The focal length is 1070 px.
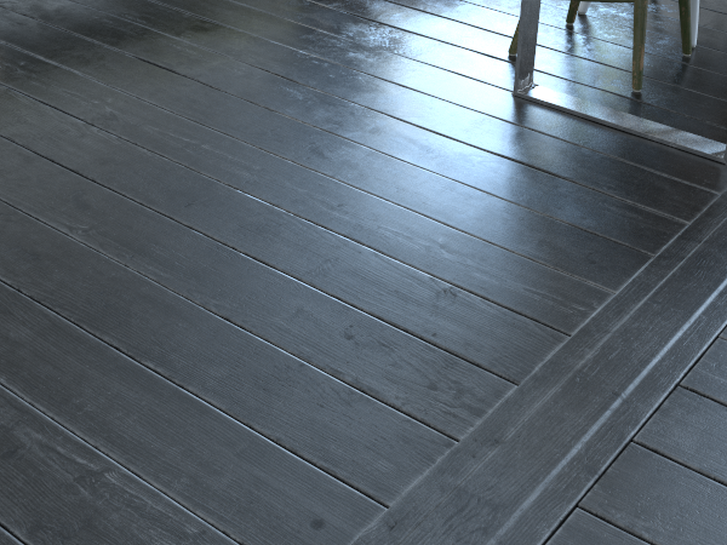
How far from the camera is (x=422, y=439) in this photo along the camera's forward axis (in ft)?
5.52

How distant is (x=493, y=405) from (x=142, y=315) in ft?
2.12

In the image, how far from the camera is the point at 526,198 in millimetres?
2330

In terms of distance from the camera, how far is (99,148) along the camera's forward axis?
2.49 m

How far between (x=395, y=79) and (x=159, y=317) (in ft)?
3.91

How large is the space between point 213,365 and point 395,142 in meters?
0.91

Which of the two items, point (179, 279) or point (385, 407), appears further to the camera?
point (179, 279)

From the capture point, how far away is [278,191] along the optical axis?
2.33m

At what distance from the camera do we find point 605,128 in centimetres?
264

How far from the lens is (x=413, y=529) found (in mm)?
1525

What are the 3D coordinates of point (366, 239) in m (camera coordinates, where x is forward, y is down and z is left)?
(2.17, -0.07, -0.01)

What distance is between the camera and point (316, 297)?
6.57 ft

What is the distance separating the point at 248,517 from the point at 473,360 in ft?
1.61

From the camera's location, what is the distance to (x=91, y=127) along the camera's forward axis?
258 centimetres

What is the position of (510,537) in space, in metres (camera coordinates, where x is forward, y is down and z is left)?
(1.52, 0.36, -0.21)

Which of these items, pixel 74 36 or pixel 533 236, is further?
pixel 74 36

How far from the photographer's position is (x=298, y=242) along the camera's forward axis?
216 cm

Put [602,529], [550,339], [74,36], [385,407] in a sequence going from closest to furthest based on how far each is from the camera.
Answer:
[602,529], [385,407], [550,339], [74,36]

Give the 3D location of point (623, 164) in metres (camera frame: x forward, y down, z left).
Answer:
(2.47, -0.25, -0.61)

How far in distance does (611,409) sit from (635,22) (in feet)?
4.59

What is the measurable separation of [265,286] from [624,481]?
30.1 inches

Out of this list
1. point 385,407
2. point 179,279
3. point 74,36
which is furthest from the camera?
point 74,36

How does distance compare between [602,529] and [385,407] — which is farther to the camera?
[385,407]
